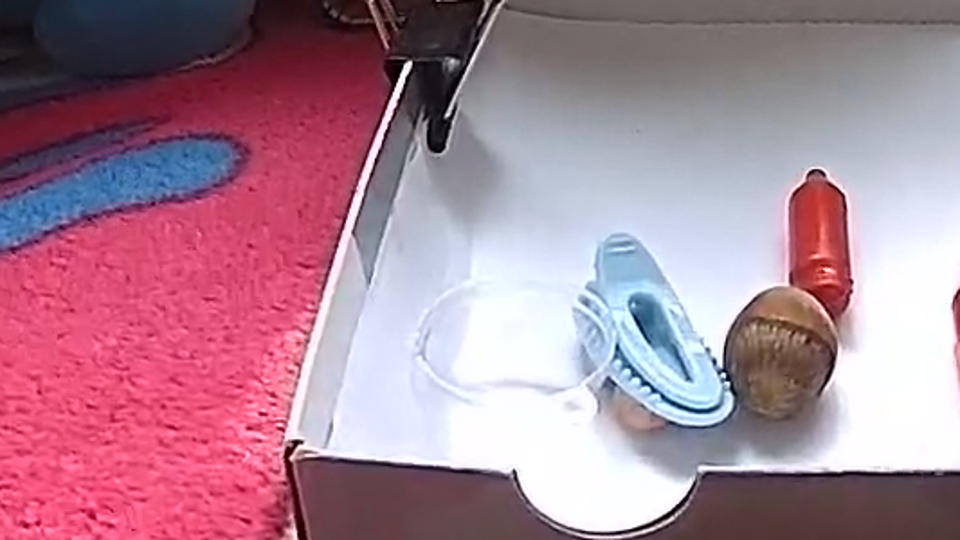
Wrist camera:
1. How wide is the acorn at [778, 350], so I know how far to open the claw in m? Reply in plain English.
Width-wise, the acorn at [778, 350] comes in at 0.017 m.
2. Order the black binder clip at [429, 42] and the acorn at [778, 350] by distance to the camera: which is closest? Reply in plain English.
When the black binder clip at [429, 42] and the acorn at [778, 350] are compared by distance to the camera, the closer is the acorn.
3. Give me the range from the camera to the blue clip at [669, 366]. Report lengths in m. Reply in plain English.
The blue clip at [669, 366] appears at a camera distance of 0.207 m.
